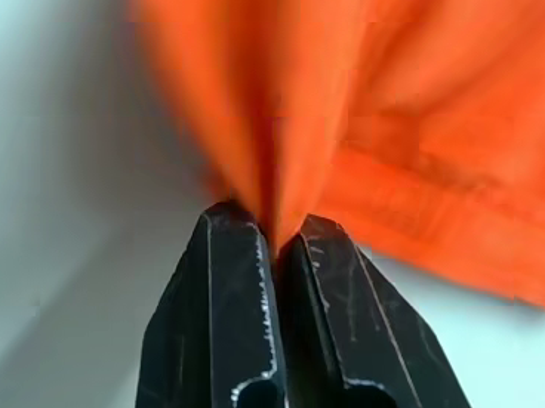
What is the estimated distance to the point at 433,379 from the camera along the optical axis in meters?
0.063

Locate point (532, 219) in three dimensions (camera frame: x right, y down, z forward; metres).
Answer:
(0.063, 0.004, 0.149)

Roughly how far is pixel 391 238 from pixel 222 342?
0.072m

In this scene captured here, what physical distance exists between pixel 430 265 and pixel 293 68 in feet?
0.236

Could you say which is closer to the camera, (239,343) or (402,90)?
(239,343)

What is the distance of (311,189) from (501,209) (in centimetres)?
7.5

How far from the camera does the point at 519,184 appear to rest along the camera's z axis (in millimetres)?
141

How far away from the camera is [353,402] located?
6.1 centimetres

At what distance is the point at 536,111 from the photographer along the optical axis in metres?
0.139

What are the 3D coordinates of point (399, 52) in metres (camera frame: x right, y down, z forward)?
(0.023, -0.028, 0.109)

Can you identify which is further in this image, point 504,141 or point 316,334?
point 504,141

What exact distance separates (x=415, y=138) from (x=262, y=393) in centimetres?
7.5

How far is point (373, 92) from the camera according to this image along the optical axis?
110 mm

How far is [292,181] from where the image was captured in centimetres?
8.1

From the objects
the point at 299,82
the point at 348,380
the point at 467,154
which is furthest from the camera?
the point at 467,154

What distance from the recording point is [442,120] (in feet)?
0.396

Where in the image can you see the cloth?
[422,55]

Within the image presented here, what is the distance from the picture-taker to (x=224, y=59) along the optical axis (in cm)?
8.2
